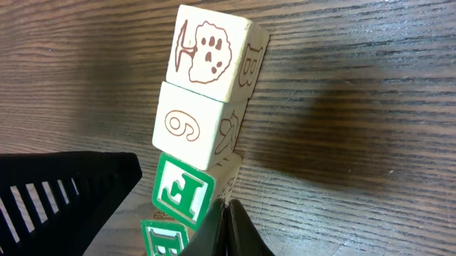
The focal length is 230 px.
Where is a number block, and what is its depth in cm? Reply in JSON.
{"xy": [221, 41], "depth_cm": 8.2}
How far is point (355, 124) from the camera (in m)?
0.10
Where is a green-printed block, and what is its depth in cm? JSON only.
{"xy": [184, 185], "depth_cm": 10.1}
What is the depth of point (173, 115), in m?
0.10
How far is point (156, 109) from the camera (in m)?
0.14
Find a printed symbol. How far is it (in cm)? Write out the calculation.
Location: (181, 124)
Edges: (178, 136), (187, 114)
Span in the image = √((187 − 178)² + (136 − 114)²) = 24 px
Real span ≈ 1.0 cm
Depth = focal length × real span / span in the image = 230 × 1.0 / 24 = 9.6 cm
